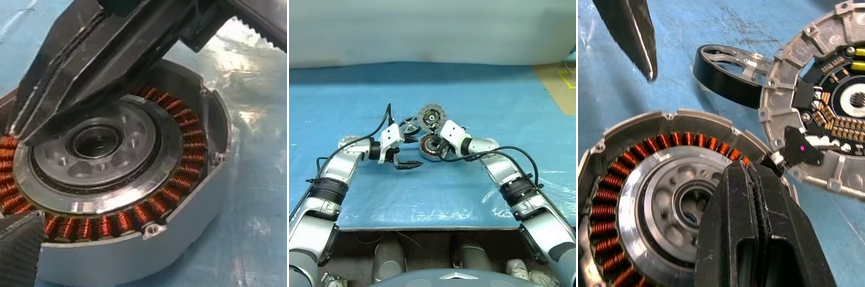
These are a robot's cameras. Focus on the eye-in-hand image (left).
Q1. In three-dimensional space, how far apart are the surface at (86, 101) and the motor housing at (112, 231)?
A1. 43 millimetres

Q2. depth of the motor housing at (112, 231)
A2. 123 millimetres

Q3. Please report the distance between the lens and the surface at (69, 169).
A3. 139 millimetres

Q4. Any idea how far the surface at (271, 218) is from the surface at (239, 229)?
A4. 13 millimetres

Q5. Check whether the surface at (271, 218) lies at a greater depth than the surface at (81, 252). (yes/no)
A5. Yes

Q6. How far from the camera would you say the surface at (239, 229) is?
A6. 153 millimetres

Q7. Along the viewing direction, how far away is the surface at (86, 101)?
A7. 138 millimetres

